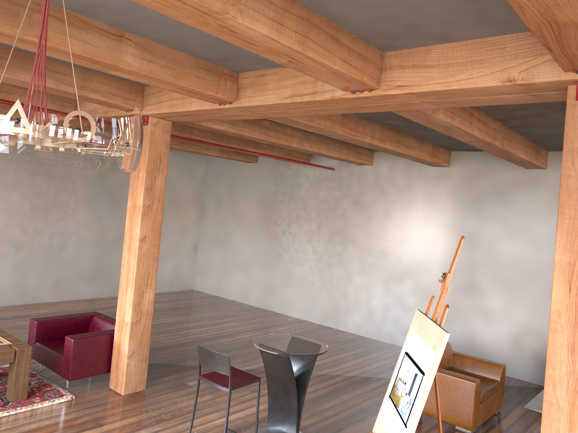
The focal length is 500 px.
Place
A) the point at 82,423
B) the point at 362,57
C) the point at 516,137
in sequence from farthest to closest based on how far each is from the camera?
1. the point at 516,137
2. the point at 82,423
3. the point at 362,57

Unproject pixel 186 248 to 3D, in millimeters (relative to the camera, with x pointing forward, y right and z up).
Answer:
(11922, -2443, -1325)

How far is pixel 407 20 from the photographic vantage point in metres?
2.96

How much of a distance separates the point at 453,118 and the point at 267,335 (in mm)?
2771

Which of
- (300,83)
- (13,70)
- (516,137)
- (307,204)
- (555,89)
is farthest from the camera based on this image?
(307,204)

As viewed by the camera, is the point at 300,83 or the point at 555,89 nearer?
the point at 555,89

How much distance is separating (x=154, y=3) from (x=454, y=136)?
3773 mm

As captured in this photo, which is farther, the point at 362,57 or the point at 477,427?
the point at 477,427

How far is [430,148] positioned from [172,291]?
6.98 meters

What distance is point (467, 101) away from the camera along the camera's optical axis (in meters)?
3.53

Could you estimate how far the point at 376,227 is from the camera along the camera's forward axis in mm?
9100

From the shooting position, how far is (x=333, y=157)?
847 cm

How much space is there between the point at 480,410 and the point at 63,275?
25.4 feet

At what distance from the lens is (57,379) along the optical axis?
5.74m

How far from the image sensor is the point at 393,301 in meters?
8.77

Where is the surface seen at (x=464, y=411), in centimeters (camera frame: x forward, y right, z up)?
(532, 186, -232)

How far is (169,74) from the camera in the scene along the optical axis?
394 cm

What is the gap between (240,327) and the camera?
29.3ft

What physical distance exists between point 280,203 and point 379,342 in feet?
11.5

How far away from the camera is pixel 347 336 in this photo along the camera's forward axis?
8.99 metres

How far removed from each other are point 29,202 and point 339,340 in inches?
240

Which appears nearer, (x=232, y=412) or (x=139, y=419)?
(x=139, y=419)

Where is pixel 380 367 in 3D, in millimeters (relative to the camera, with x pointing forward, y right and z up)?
(7314, 1342, -2555)
